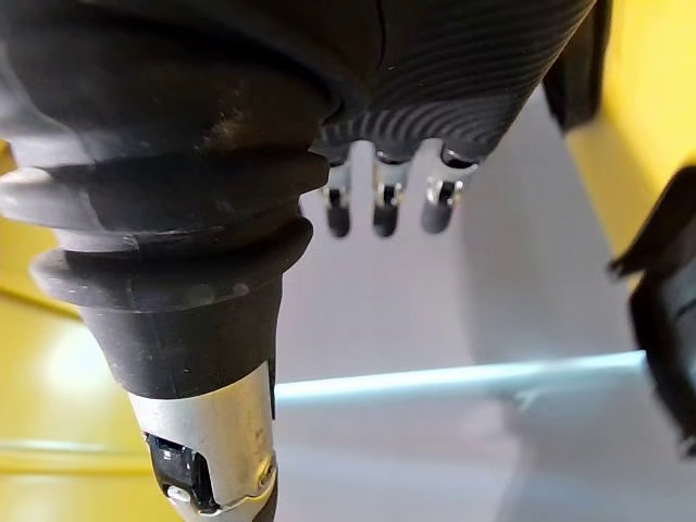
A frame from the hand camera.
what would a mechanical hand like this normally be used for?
it's normally used for gripping and handling objects.
Find out if the spot at pixel (181, 396) is farther than 1.3 inches from the camera
Answer yes or no.
yes
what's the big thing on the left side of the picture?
it's a robot finger or thumb with a black ribbed rubber sleeve and a silver metal joint below it.
In three-dimensional space, how far apart are the spot at pixel (263, 393) and the dark ribbed cover @ (468, 65)? Measure in inches.
3.5 inches
Of the spot at pixel (438, 207) and the dark ribbed cover @ (468, 65), which has the smaller depth?
the dark ribbed cover @ (468, 65)
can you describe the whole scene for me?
this is a close-up from a camera on a robot, with a black rubber-covered hand and jointed metal digits filling the upper left. behind it is a pale grey surface with a bright bluish-white streak across it. there are yellow areas on both sides and a dark, out-of-focus object at the right edge.
